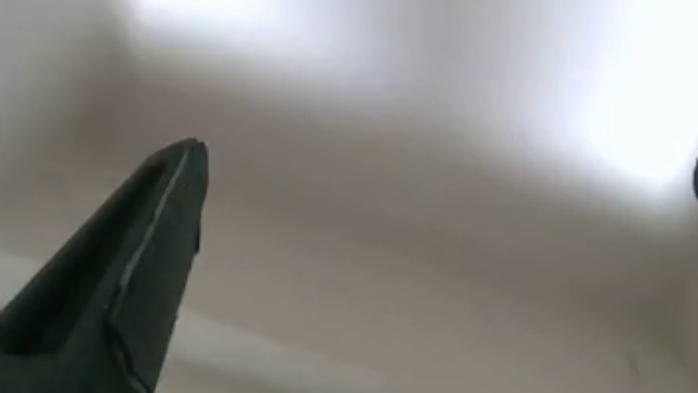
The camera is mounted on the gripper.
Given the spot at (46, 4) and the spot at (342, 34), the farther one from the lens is the spot at (342, 34).
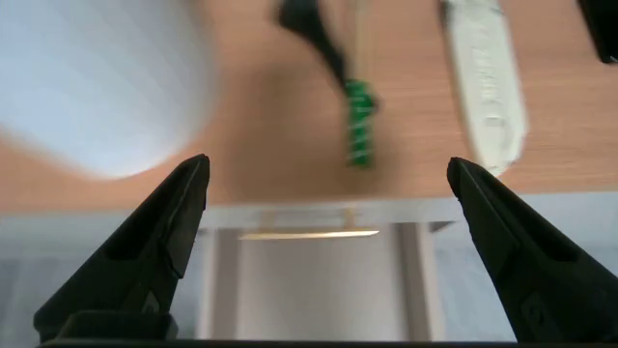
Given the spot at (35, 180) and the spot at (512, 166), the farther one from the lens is the spot at (35, 180).
